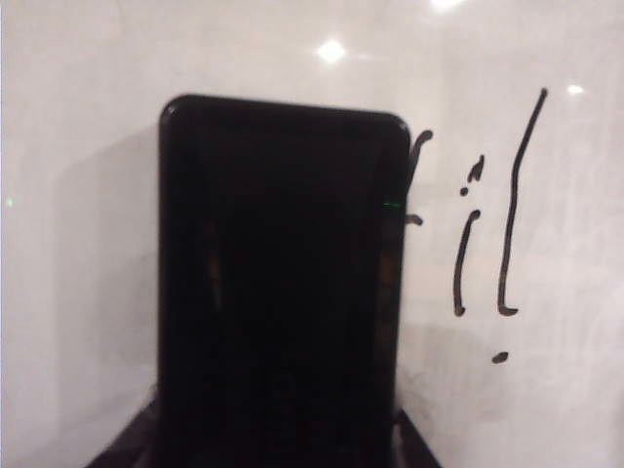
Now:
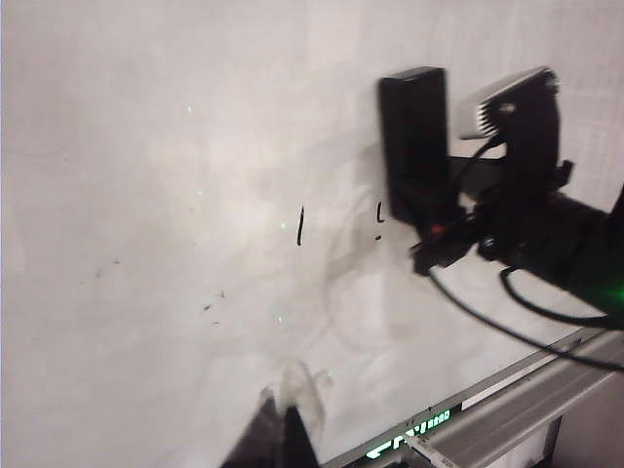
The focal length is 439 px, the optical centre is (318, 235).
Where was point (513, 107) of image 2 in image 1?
moved
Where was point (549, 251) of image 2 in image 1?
moved
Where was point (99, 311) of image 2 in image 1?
out of view
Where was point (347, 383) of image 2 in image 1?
out of view
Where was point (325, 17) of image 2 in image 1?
out of view
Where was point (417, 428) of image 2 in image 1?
out of view
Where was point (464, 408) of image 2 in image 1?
out of view
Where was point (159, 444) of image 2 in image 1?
out of view
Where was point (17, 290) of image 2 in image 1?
out of view
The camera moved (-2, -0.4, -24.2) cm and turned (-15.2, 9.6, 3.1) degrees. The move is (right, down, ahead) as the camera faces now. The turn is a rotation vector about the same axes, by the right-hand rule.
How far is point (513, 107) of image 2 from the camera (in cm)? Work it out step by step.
Same point in image 1: it moved, so can't triangulate
Estimated depth: about 26.5 cm
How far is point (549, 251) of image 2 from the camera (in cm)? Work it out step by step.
Same point in image 1: it moved, so can't triangulate
Estimated depth: about 28.2 cm
